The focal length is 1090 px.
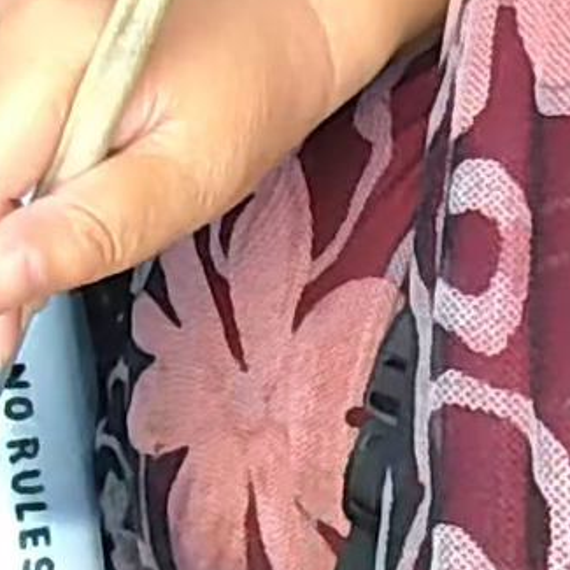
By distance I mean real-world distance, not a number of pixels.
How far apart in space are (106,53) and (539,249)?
94 mm

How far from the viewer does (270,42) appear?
256mm

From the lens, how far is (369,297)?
11.90 inches

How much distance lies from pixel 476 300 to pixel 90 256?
7.8 centimetres

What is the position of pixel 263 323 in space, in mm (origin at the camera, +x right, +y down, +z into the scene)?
(-7, 11, 328)

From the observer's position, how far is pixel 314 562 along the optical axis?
0.31 metres

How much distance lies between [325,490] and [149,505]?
0.09 m

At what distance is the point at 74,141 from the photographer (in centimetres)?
23.0

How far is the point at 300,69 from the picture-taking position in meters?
0.27

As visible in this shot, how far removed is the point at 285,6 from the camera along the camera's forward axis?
0.26 meters

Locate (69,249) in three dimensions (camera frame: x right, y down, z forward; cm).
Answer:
(-4.4, -0.7, 22.2)

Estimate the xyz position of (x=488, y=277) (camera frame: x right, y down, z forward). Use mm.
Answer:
(40, -2, 227)

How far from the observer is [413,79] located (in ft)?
1.06

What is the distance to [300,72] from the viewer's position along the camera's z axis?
267mm

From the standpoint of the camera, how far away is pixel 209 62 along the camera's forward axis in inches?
9.59

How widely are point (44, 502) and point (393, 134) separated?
241 millimetres
